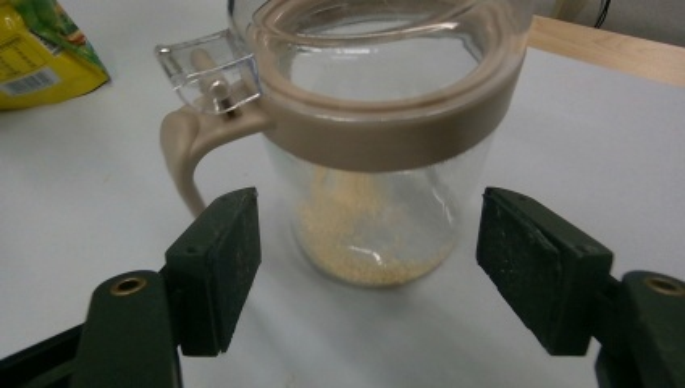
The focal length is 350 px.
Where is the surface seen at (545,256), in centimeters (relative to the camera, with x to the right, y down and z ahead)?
(4.3, 1.3, 7.4)

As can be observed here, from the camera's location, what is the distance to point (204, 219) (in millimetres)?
81

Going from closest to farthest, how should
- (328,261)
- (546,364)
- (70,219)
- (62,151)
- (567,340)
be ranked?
1. (567,340)
2. (546,364)
3. (328,261)
4. (70,219)
5. (62,151)

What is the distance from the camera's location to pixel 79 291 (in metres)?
0.159

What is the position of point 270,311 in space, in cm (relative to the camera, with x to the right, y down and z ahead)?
(-3.0, 4.9, 14.6)

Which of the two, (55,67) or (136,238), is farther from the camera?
(55,67)

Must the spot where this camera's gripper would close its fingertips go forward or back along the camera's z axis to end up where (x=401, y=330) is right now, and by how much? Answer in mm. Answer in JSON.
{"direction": "forward", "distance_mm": 23}

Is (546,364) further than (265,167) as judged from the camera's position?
No

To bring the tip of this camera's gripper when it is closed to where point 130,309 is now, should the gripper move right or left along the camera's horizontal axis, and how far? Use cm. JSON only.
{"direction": "left", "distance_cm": 4.4}

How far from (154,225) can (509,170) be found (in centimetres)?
18.3

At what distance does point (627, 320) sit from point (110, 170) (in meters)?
0.238

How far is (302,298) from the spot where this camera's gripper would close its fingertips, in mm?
57

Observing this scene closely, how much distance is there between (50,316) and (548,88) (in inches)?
11.35

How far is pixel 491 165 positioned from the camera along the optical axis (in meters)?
0.182

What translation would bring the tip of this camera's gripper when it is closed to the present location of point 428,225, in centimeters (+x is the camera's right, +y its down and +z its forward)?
(3.2, 0.8, 5.2)

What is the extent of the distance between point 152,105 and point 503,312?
9.64 inches

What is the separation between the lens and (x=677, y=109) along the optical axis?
0.194 metres

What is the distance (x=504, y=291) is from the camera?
0.089 m

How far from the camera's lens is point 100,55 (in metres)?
0.290

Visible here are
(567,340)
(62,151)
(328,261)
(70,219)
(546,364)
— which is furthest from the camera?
(62,151)

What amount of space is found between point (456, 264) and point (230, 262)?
0.345 ft

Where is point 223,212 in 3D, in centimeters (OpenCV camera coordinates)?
(-2.8, 0.5, 8.4)

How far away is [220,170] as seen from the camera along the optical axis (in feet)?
0.647

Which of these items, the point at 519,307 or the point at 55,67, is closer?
the point at 519,307

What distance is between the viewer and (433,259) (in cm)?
15.3

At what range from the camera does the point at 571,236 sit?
0.072m

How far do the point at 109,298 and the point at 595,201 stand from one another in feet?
0.621
